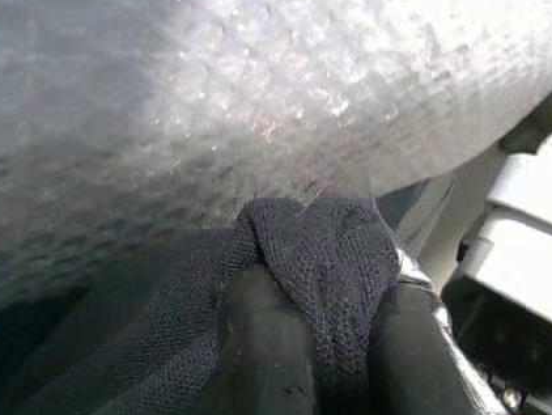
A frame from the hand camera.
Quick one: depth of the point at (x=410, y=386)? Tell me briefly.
Its depth is about 2.4 in.

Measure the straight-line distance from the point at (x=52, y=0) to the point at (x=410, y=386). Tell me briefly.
It comes to 2.7 in.

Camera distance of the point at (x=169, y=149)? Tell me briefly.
It's 4.5 in away.

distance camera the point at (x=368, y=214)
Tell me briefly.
Somewhere near 3.9 in.

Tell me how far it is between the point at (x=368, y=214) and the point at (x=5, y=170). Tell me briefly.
Straight line: 2.6 in.

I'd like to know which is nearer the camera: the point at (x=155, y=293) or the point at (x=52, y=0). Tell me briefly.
Pretty sure it's the point at (x=52, y=0).

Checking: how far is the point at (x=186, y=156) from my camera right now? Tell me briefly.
Depth: 4.7 in.

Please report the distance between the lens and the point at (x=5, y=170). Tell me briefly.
Roughly 3.8 in.

